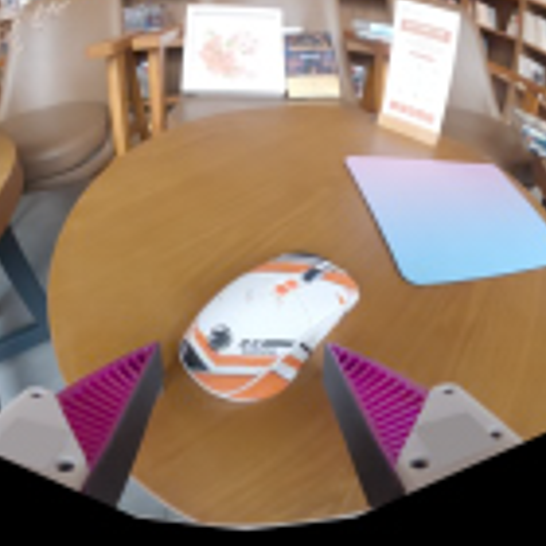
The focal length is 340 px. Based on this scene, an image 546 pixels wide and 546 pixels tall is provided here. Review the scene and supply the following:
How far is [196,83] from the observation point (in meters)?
0.808

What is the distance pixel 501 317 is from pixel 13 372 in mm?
934

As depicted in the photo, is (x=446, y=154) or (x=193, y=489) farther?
(x=446, y=154)

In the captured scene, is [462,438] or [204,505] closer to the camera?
[462,438]

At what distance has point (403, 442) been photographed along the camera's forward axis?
8.3 centimetres

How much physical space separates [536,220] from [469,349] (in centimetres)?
25.6

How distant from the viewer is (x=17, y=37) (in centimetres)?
66.5

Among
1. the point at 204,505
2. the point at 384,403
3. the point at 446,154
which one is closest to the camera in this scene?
the point at 384,403

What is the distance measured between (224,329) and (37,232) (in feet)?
3.828

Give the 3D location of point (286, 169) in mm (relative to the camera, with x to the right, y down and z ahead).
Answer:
(16, -115, 372)

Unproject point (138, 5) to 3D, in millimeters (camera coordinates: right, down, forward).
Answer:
(-786, -1562, 1444)

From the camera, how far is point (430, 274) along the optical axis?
0.270 m

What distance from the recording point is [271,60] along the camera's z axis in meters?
0.823

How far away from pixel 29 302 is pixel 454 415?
0.711m

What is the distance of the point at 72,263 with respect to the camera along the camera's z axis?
0.251 metres

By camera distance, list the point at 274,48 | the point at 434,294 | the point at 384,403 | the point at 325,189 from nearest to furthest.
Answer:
the point at 384,403 < the point at 434,294 < the point at 325,189 < the point at 274,48

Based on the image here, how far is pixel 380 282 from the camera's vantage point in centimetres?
26.4

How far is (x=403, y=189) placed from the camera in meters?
0.358

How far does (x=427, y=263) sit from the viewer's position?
278 millimetres

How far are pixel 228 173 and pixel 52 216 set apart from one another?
1.054 metres

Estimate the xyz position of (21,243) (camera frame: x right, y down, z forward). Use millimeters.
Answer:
(-877, -69, 958)

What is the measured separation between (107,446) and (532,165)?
107.0cm

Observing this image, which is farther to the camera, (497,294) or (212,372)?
(497,294)
